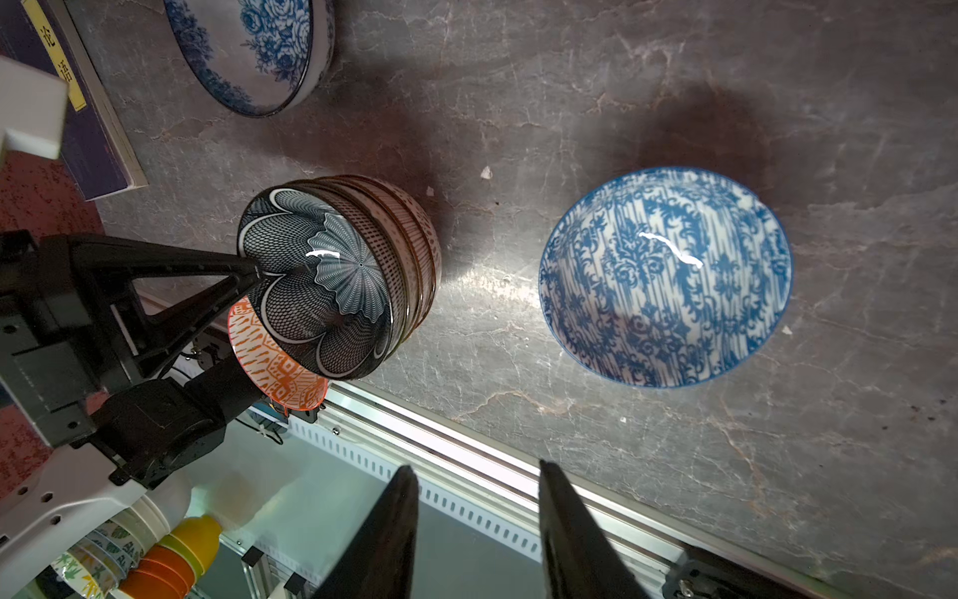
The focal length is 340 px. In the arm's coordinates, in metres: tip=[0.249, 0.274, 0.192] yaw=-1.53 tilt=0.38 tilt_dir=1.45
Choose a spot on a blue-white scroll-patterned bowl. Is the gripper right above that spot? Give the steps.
Blue-white scroll-patterned bowl: at (666, 265)
Spot straight below the gripper: (551, 301)
Gap right in the image ≈ 0.064 m
Gap up in the image ≈ 0.014 m
Image right, in the arm's axes = (cos(yaw), sin(yaw)) = (cos(-1.53), sin(-1.53)) = (0.041, -0.999)
Image up, in the arm's axes = (-sin(yaw), cos(yaw)) = (0.999, 0.041)
Move = gap right × image right + gap up × image up = 0.064 × (0.041, -0.999) + 0.014 × (0.999, 0.041) = (0.017, -0.063) m
Target = tip + move = (0.249, 0.274) + (0.017, -0.063) = (0.266, 0.211) m
Distance to move = √(0.017² + (-0.063)²) = 0.065 m
Lined up (within 0.02 m)? 0.065 ≥ 0.02, so no
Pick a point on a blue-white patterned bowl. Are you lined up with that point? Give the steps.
Blue-white patterned bowl: at (254, 46)
Spot straight below the gripper: (551, 301)
Gap right in the image ≈ -0.236 m
Gap up in the image ≈ 0.142 m
Image right, in the arm's axes = (cos(yaw), sin(yaw)) = (cos(-1.53), sin(-1.53)) = (0.041, -0.999)
Image up, in the arm's axes = (-sin(yaw), cos(yaw)) = (0.999, 0.041)
Move = gap right × image right + gap up × image up = -0.236 × (0.041, -0.999) + 0.142 × (0.999, 0.041) = (0.132, 0.242) m
Target = tip + move = (0.249, 0.274) + (0.132, 0.242) = (0.381, 0.516) m
Distance to move = √(0.132² + 0.242²) = 0.276 m
Lined up (within 0.02 m)? 0.276 ≥ 0.02, so no
